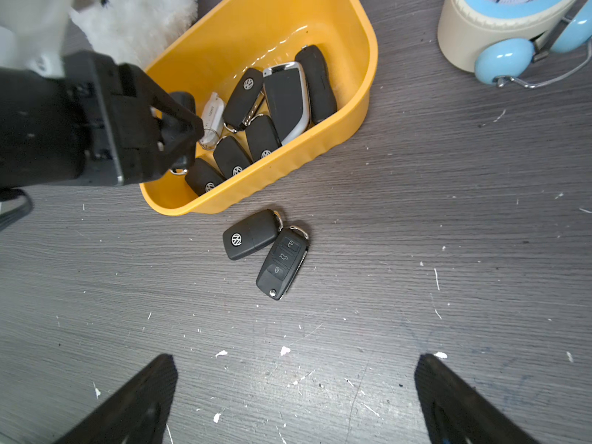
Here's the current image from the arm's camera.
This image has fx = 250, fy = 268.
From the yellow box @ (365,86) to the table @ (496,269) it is 16.6cm.
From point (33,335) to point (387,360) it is 56.1cm.
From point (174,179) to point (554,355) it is 36.0cm.
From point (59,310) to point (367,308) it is 48.0cm.
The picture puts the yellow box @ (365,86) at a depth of 18.1cm.
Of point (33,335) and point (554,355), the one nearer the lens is point (554,355).
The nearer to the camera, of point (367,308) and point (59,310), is point (367,308).
